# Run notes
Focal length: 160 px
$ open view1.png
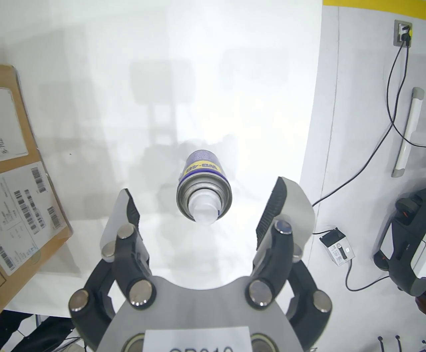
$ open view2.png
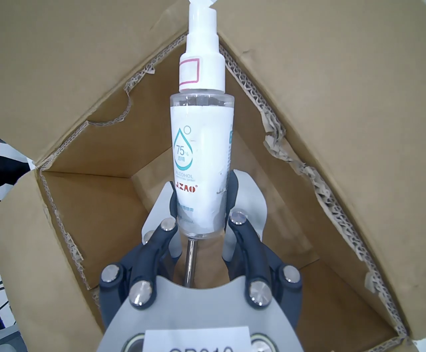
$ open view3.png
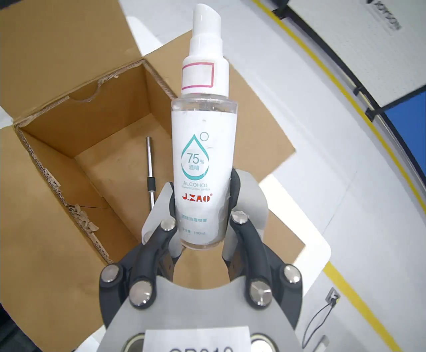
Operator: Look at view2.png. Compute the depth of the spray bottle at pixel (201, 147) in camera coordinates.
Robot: 3.5 in
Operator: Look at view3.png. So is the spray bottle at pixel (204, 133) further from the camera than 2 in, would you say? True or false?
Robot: true
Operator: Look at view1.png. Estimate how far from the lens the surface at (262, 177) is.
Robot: 8.8 in
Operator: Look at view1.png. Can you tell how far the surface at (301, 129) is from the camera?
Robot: 7.8 in
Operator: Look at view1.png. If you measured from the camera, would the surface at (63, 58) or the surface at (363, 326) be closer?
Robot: the surface at (63, 58)
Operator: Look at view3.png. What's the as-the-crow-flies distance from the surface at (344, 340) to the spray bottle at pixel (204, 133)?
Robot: 77.3 in
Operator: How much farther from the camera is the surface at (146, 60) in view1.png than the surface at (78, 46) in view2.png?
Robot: 1.6 in
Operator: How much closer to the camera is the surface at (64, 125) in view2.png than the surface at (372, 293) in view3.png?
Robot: 44.1 in
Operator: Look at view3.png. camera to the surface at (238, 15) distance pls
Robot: 60.2 in
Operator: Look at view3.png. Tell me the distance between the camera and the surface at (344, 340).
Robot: 43.4 in
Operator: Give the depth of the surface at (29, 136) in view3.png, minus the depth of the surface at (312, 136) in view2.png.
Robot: 5.5 in
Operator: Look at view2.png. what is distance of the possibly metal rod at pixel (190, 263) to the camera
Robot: 10.9 in
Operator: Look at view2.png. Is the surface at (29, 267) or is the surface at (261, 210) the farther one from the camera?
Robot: the surface at (29, 267)
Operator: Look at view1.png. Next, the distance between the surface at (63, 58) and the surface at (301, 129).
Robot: 11.3 in
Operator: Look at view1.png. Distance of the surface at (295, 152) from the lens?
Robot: 8.3 in
